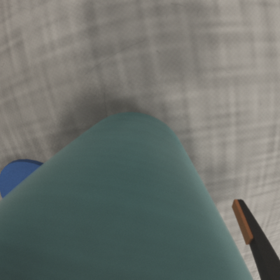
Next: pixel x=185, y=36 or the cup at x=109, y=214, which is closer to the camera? the cup at x=109, y=214
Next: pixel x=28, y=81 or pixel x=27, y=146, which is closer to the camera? pixel x=28, y=81
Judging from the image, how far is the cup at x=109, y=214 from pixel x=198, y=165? 9.8 cm
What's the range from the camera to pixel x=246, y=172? 11.6 cm
